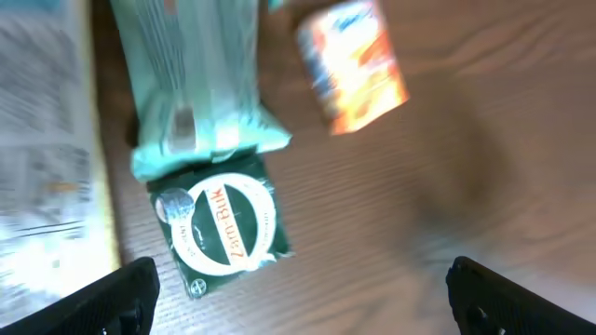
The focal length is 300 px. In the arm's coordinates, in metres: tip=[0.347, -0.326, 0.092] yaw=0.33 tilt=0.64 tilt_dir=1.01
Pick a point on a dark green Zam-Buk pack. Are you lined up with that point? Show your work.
Dark green Zam-Buk pack: pixel (227, 228)
Going straight down, the gripper lands at: (227, 221)
Error right in the picture: about 0.000 m
Error up in the picture: about -0.004 m
Picture right, in the arm's axes = (cos(yaw), sin(yaw)) = (cos(0.33), sin(0.33)) = (0.946, 0.324)
Picture up, in the arm's axes = (-sin(yaw), cos(yaw)) = (-0.324, 0.946)
Move = error right * picture right + error up * picture up = 0.000 * (0.946, 0.324) + (-0.004) * (-0.324, 0.946) = (0.001, -0.004) m
Target = tip + move = (0.347, -0.326) + (0.001, -0.004) = (0.348, -0.330) m
Distance to move = sqrt(0.001^2 + (-0.004)^2) = 0.004 m
Lined up (within 0.02 m)? 0.004 < 0.02, so yes
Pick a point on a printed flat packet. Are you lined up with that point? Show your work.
Printed flat packet: pixel (46, 140)
Going straight down, the gripper lands at: (227, 221)
Error right in the picture: about -0.072 m
Error up in the picture: about 0.042 m
Picture right, in the arm's axes = (cos(yaw), sin(yaw)) = (cos(0.33), sin(0.33)) = (0.946, 0.324)
Picture up, in the arm's axes = (-sin(yaw), cos(yaw)) = (-0.324, 0.946)
Move = error right * picture right + error up * picture up = -0.072 * (0.946, 0.324) + 0.042 * (-0.324, 0.946) = (-0.082, 0.016) m
Target = tip + move = (0.347, -0.326) + (-0.082, 0.016) = (0.265, -0.310) m
Distance to move = sqrt((-0.082)^2 + 0.016^2) = 0.084 m
Lined up (within 0.02 m)? 0.084 >= 0.02, so no
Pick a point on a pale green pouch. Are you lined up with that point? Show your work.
Pale green pouch: pixel (200, 84)
Going straight down, the gripper lands at: (227, 221)
Error right in the picture: about -0.016 m
Error up in the picture: about 0.069 m
Picture right, in the arm's axes = (cos(yaw), sin(yaw)) = (cos(0.33), sin(0.33)) = (0.946, 0.324)
Picture up, in the arm's axes = (-sin(yaw), cos(yaw)) = (-0.324, 0.946)
Move = error right * picture right + error up * picture up = -0.016 * (0.946, 0.324) + 0.069 * (-0.324, 0.946) = (-0.037, 0.060) m
Target = tip + move = (0.347, -0.326) + (-0.037, 0.060) = (0.310, -0.266) m
Distance to move = sqrt((-0.037)^2 + 0.060^2) = 0.070 m
Lined up (within 0.02 m)? 0.070 >= 0.02, so no
